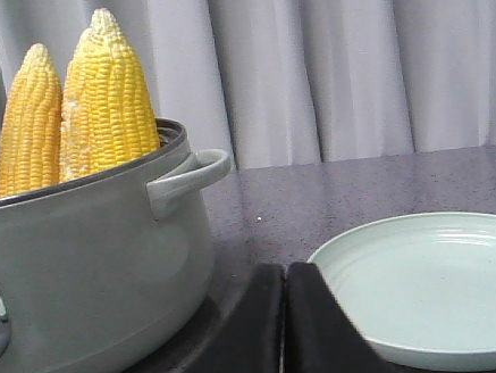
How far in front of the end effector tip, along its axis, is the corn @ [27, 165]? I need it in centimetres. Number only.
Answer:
31.8
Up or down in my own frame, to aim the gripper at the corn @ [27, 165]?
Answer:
down
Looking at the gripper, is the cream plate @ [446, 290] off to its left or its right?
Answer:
right
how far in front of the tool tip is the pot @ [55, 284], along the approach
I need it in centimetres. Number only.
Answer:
16.5
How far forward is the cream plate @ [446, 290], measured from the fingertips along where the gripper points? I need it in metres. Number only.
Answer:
0.240
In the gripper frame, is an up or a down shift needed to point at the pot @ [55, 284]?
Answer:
down
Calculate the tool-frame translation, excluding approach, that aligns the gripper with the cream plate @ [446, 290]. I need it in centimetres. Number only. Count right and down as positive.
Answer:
(11.7, 15.7)
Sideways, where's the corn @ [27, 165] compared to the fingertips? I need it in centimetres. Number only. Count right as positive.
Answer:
-20.1
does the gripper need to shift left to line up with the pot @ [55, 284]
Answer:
yep
